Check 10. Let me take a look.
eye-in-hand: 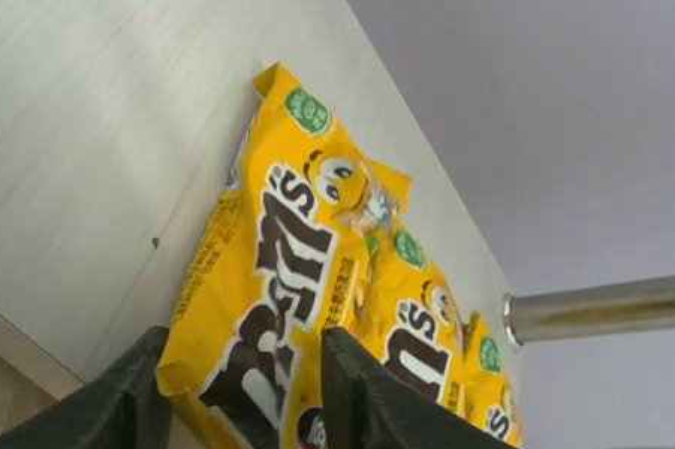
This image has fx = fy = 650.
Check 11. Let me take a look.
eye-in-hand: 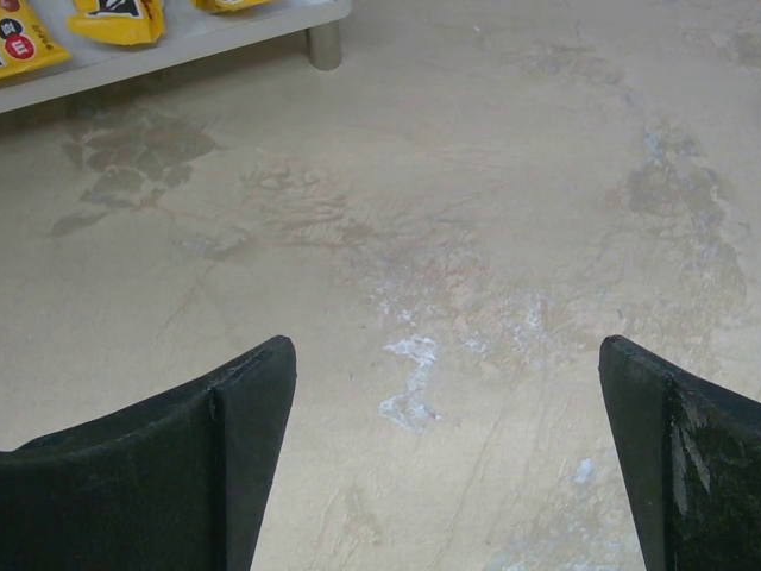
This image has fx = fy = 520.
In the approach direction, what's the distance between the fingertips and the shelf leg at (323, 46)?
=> 297 millimeters
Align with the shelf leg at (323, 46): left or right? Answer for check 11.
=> Left
